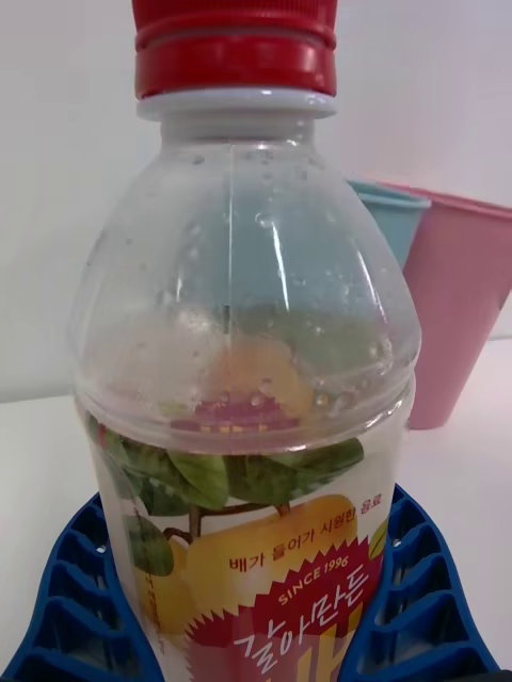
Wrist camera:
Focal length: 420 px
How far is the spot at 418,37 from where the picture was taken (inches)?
15.5 in
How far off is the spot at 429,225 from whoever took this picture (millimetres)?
344 mm
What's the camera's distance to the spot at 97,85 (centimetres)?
29.7 cm
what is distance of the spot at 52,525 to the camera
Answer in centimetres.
26.5 cm
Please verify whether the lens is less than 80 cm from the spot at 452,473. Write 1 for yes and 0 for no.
1
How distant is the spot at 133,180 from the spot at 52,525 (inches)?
10.2 in
